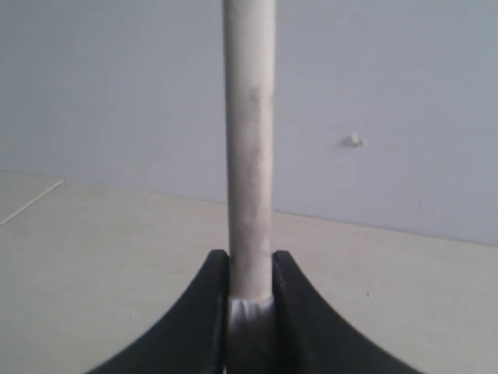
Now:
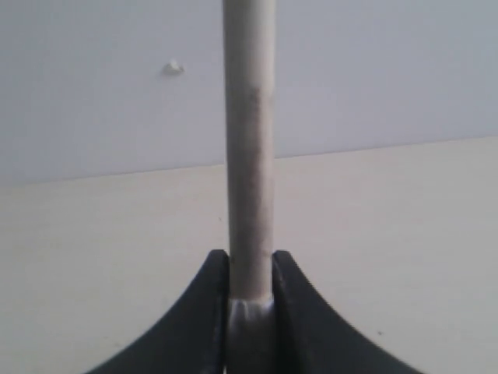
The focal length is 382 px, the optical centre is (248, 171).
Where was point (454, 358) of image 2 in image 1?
out of view
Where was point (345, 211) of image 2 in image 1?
out of view
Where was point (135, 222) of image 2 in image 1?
hidden
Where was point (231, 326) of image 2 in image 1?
moved
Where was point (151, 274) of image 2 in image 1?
hidden
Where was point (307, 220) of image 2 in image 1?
[459, 319]
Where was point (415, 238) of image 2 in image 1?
out of view
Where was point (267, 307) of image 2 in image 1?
moved
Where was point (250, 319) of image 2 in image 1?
moved
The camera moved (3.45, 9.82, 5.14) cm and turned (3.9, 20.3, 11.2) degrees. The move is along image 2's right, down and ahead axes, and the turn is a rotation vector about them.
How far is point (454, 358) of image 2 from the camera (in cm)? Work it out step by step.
Same point in image 1: out of view, so can't triangulate
Depth by eye ≈ 24.5 cm
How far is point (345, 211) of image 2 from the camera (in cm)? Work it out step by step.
Same point in image 1: out of view, so can't triangulate
Depth by eye ≈ 39.0 cm
